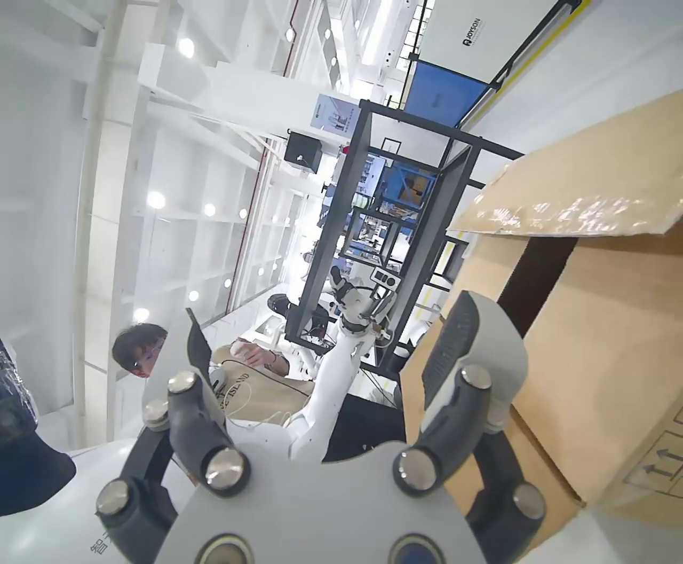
[request] Let me know the depth of the surface at (399, 421).
A. 52.9 cm
B. 272.2 cm
C. 157.7 cm
D. 91.3 cm
[reply] D. 91.3 cm
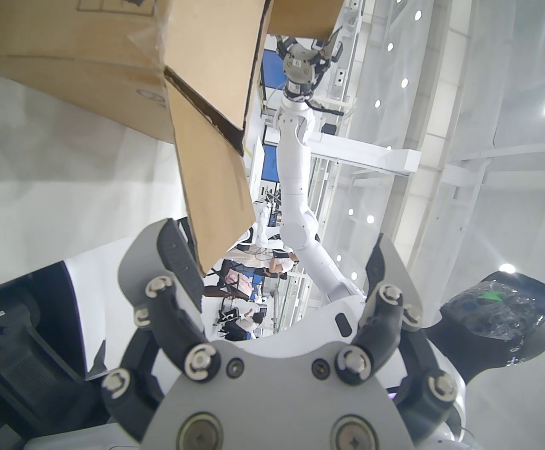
[request] Let me know the depth of the surface at (109, 209).
A. 19.7 cm
B. 29.8 cm
C. 13.0 cm
[reply] B. 29.8 cm
